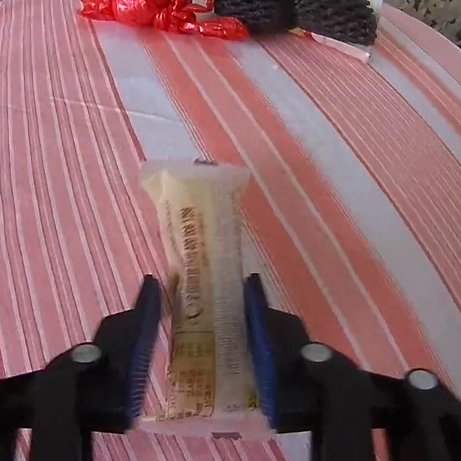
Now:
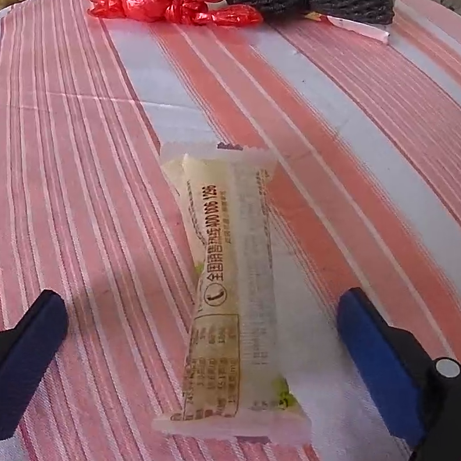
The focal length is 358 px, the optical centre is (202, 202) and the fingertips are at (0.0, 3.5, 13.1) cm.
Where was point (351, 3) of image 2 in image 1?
[336, 23]
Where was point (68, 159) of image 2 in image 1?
[55, 165]
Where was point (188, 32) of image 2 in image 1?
[175, 41]
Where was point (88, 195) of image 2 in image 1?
[75, 204]
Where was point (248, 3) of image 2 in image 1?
[236, 16]
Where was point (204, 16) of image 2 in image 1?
[192, 26]
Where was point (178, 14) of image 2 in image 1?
[167, 22]
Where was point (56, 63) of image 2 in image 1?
[44, 64]
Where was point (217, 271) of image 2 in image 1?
[195, 292]
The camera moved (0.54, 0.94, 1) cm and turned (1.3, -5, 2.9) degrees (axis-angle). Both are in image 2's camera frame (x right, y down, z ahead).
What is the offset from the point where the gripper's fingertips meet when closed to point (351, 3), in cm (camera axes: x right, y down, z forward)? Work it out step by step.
In image 1: (336, 23)
Lens distortion: too large to triangulate
Depth by eye ≈ 19.8 cm
Right of the camera ≈ 10.0 cm
Down from the camera ≈ -13.4 cm
Offset = (right, down, depth) − fingertips = (10.0, -13.4, 19.8) − (0.0, 3.5, 13.1) = (10.0, -16.9, 6.7) cm
Between the fingers? no
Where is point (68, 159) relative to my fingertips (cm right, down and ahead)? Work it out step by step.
In image 1: (55, 165)
Lens distortion: large, but it has little effect on this depth
With the camera's turn undone = (55, 165) rotated by (-1.3, 5, -2.9) degrees = (89, 181)
Disparity in y = 181 − 159 = 22 px
Pixels from centre = 181 − 202 = -21 px
Depth = (focal length × move down − pixels from centre × move ahead) ÷ disparity = (358 × 0.94 − (-21) × 1) ÷ 22 = (336.52 − (-21)) ÷ 22 = 357.52 ÷ 22 = 16.3 cm
Right of the camera ≈ -6.5 cm
Down from the camera ≈ -2.1 cm
Offset = (right, down, depth) − fingertips = (-6.5, -2.1, 16.3) − (0.0, 3.5, 13.1) = (-6.5, -5.6, 3.2) cm
Between the fingers? no
